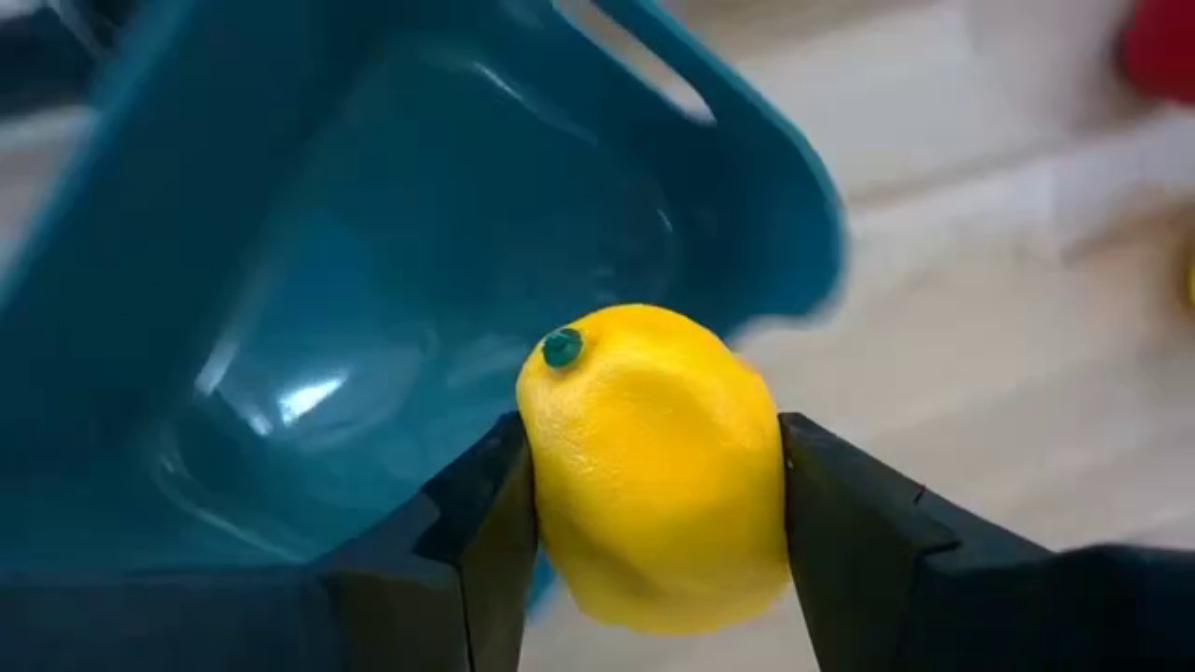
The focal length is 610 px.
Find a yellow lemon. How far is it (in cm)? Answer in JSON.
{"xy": [652, 463], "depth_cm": 9.1}
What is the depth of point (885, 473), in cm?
8.0
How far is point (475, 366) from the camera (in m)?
0.208
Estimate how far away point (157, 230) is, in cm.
15.0
